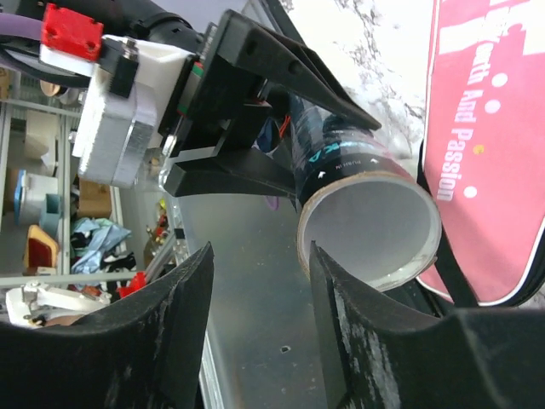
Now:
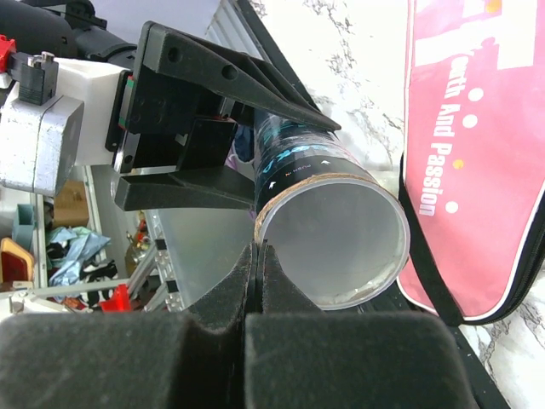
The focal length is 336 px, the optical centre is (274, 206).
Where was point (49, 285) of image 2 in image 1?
[71, 272]
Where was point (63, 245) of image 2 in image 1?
[86, 235]
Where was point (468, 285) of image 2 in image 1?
[484, 271]
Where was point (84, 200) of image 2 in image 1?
[108, 193]
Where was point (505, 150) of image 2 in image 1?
[528, 135]
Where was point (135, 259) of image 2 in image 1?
[153, 253]
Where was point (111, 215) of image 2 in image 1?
[133, 209]
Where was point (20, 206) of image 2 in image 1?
[48, 196]
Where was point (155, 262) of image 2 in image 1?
[173, 251]
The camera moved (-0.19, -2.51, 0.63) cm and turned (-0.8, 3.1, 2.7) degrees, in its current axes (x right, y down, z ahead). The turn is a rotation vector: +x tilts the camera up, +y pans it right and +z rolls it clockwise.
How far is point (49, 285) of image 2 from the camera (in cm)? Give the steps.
Same point in image 1: (71, 272)
Lens distortion: small
With the camera's turn undone = (71, 272) rotated by (0.8, -3.1, -2.7) degrees = (49, 280)
Parallax in y = 280 - 285 = -5 px, too small to triangulate
Estimated depth ~ 181.2 cm
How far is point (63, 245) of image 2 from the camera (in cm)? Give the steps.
Same point in image 1: (86, 235)
Lens distortion: small
With the camera's turn undone = (86, 235) rotated by (0.8, -3.1, -2.7) degrees = (63, 241)
Parallax in y = 241 - 245 = -4 px, too small to triangulate
Estimated depth ~ 197.7 cm
